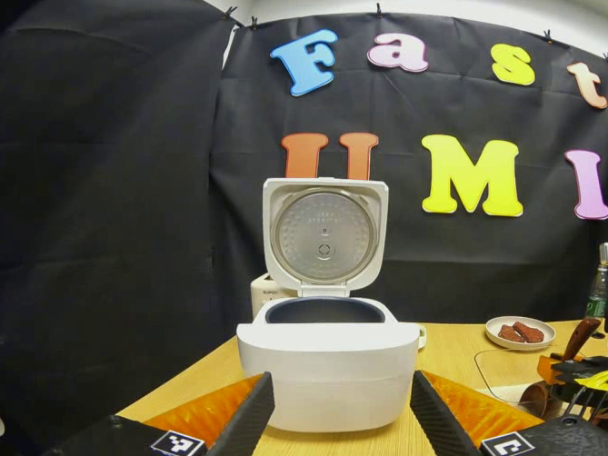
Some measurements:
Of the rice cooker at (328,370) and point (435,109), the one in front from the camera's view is the rice cooker at (328,370).
